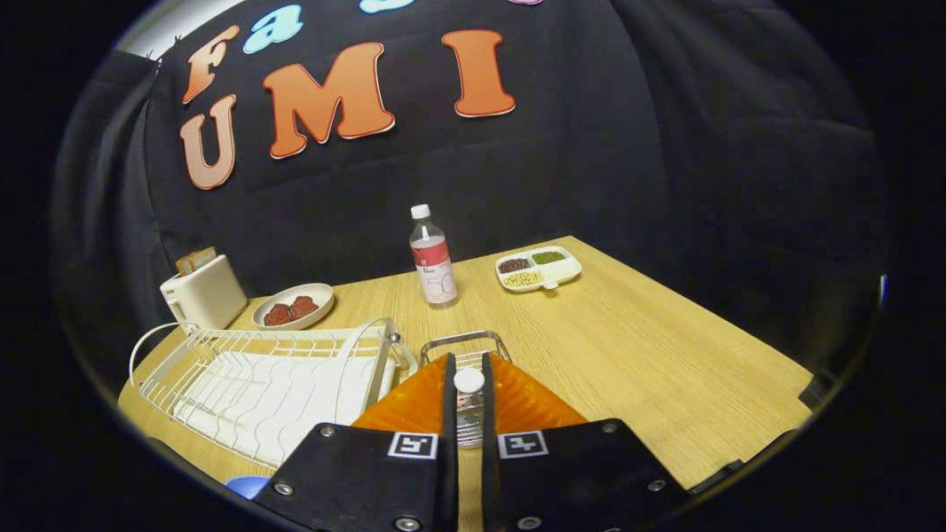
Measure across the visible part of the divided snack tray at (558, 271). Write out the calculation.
Real size ≈ 15.1 cm
Opposite edges: (497, 273), (579, 264)
Size in the image = √((579 - 497)² + (273 - 264)²) = 82 px
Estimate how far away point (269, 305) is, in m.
0.511
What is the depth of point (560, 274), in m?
0.470
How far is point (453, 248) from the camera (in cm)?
72.7
